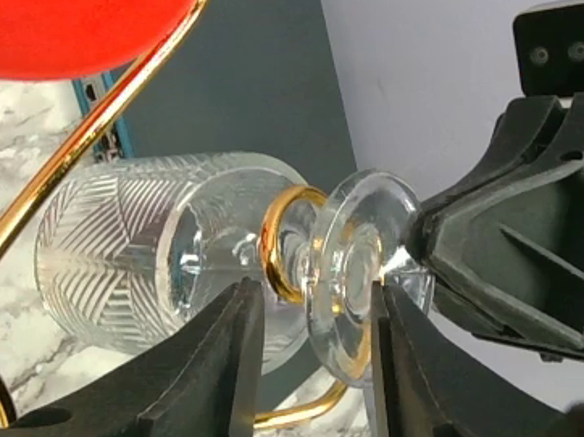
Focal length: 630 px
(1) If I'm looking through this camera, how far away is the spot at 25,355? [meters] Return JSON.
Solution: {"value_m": 0.447}
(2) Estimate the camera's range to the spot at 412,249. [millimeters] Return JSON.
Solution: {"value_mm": 175}
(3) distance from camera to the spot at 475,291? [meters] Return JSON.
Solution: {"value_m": 0.190}
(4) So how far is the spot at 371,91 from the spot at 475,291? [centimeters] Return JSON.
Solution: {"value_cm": 53.7}
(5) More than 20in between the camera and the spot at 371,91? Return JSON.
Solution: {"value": true}
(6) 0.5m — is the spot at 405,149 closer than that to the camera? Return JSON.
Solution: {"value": false}
